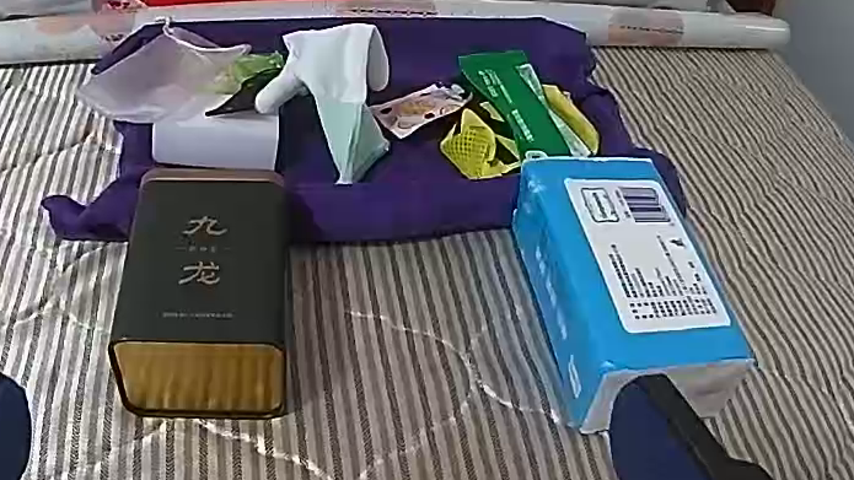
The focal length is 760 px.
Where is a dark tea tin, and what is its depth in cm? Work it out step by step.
Pixel: (205, 286)
Opposite edges: (118, 291), (290, 296)
Size in the image = √((290 - 118)² + (296 - 291)²) = 172 px
Actual size ≈ 8.1 cm
Distance = focal length · actual size / size in the image = 760 · 8.1 / 172 = 35.8 cm
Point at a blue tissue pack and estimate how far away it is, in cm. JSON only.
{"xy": [630, 276], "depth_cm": 35.9}
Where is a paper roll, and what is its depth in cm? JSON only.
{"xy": [677, 22], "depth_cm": 64.8}
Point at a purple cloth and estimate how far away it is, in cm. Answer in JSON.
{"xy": [434, 178], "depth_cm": 44.9}
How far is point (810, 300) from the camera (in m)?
0.427
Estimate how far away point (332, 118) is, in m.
0.479
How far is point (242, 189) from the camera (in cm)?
39.8
